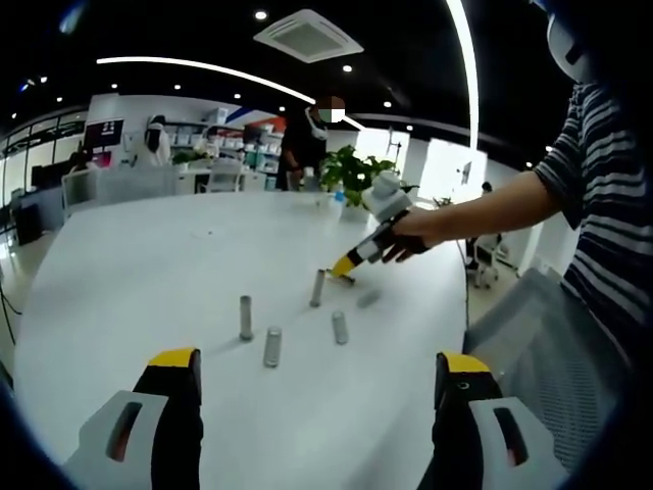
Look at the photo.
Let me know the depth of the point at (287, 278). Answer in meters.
about 0.376m
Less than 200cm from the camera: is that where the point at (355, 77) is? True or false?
false
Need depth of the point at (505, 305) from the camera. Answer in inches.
about 9.8in
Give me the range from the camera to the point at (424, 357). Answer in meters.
about 0.239m
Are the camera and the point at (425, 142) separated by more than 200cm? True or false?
true
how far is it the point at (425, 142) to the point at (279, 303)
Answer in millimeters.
about 5439mm
